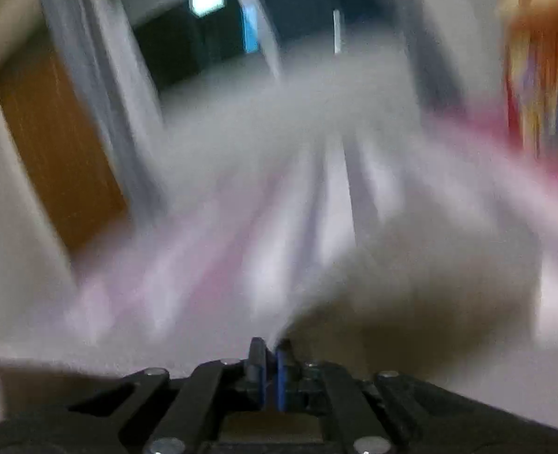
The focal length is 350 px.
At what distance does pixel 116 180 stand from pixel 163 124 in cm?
50.0

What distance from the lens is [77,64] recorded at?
5.651 ft

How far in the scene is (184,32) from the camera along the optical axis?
186.1 cm

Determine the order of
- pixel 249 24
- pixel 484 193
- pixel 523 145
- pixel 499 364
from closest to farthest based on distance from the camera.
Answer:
1. pixel 499 364
2. pixel 484 193
3. pixel 523 145
4. pixel 249 24

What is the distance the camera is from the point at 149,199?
2045 mm

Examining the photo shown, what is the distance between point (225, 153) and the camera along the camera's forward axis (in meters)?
2.055

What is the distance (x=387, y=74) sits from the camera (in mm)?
1816

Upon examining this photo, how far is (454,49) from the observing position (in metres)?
1.667

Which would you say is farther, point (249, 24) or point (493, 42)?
point (249, 24)

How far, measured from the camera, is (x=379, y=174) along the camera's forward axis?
0.778 m

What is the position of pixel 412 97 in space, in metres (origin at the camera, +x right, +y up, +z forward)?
(0.783, 0.780, 1.833)

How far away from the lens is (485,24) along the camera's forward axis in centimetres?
146.1

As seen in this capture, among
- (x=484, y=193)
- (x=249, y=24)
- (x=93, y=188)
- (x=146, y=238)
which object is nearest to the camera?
(x=484, y=193)

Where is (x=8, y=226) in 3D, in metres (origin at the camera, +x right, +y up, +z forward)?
(-2.002, 0.064, 1.988)

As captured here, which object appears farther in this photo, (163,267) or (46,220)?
(46,220)

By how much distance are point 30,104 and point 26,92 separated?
0.109 metres

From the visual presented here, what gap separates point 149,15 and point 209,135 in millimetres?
949

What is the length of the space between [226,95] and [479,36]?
63.04 inches

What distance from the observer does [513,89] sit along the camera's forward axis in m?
0.652

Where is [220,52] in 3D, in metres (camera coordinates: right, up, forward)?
(-0.343, 1.069, 1.887)

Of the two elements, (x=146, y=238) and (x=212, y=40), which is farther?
(x=212, y=40)

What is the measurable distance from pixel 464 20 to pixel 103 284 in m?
2.260

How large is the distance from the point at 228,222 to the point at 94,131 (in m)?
1.738
